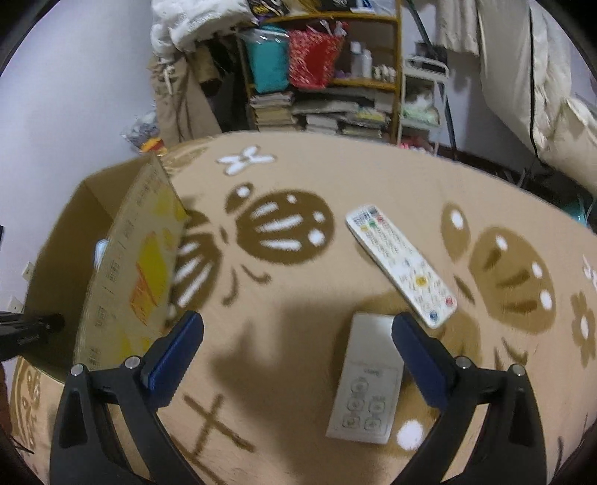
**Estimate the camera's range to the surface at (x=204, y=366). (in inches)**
6.9 inches.

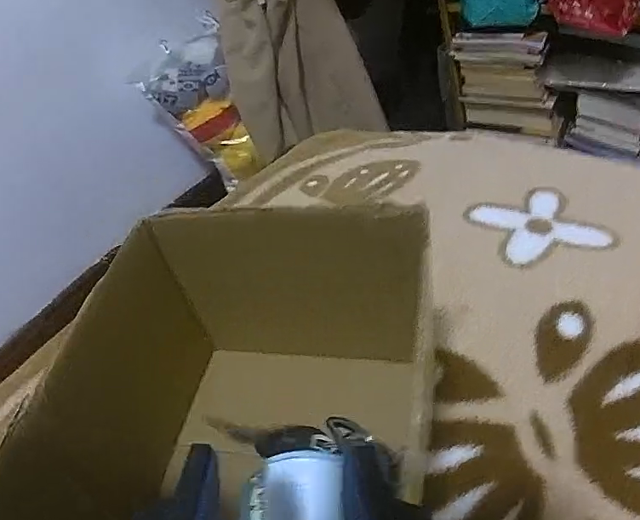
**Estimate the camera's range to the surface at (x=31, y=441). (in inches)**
6.8 inches.

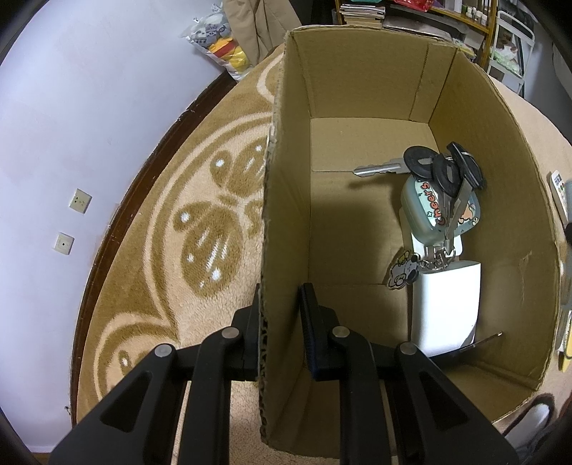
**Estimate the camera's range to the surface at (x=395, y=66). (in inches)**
5.0 inches.

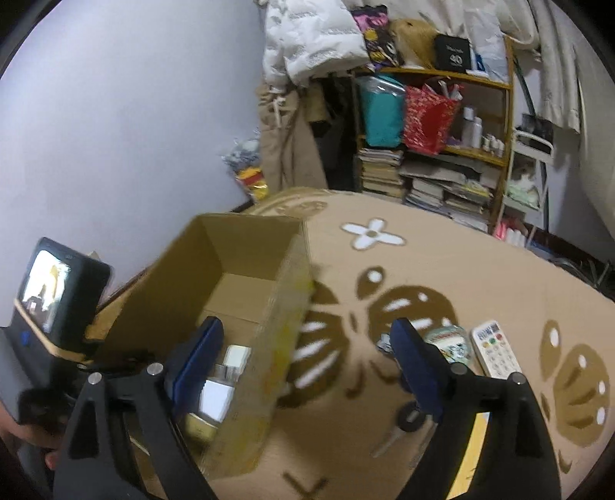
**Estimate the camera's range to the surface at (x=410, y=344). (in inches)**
3.3 inches.

